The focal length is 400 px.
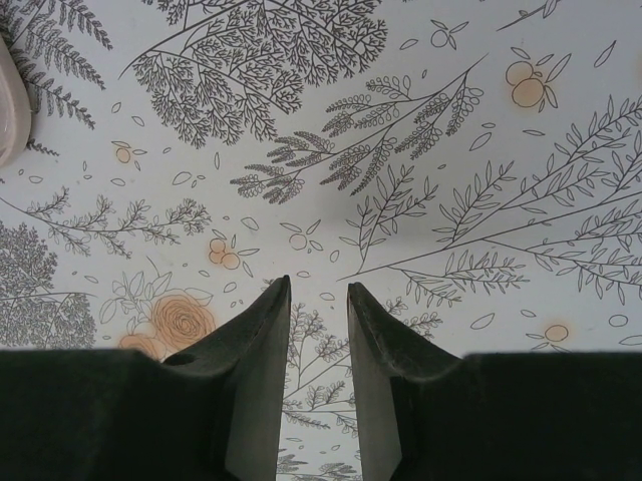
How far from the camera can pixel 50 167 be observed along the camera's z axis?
201 mm

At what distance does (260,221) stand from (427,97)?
0.290 feet

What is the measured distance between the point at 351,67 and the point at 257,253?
0.09m

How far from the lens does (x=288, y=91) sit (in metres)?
0.16

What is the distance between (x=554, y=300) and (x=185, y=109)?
0.17 m

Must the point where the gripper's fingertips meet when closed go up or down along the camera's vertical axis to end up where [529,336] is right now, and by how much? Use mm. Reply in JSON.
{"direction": "down", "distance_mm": 22}

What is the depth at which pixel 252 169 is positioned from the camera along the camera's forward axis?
174mm

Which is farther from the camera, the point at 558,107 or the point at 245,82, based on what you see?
the point at 245,82

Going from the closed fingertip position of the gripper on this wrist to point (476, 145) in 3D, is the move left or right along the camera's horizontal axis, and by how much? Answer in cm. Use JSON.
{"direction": "right", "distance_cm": 6.0}

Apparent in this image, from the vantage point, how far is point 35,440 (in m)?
0.03

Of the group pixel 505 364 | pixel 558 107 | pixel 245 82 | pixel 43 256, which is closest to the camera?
pixel 505 364

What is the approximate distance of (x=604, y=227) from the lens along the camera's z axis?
14.6cm

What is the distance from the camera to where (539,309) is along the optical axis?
162 mm

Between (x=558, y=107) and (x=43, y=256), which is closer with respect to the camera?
(x=558, y=107)

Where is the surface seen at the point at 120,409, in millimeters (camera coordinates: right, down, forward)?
(-17, 14, 33)

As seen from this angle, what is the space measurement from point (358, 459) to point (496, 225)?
14.6 cm

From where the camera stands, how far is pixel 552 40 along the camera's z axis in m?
0.13

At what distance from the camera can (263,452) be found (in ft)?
0.28

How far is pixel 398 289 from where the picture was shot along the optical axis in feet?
0.57

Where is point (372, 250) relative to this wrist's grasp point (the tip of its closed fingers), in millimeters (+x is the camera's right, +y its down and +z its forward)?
(23, -14, 23)

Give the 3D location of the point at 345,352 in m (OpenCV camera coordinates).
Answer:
(0.011, 0.055, 0.192)

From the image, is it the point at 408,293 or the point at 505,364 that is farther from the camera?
the point at 408,293

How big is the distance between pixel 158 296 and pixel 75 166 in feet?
0.25

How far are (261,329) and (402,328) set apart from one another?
35mm

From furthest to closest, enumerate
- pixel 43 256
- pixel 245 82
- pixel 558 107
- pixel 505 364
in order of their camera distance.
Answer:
pixel 43 256 → pixel 245 82 → pixel 558 107 → pixel 505 364

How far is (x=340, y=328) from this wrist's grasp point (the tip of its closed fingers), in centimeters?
4.7

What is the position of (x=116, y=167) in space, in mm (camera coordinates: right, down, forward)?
(-100, -35, 191)
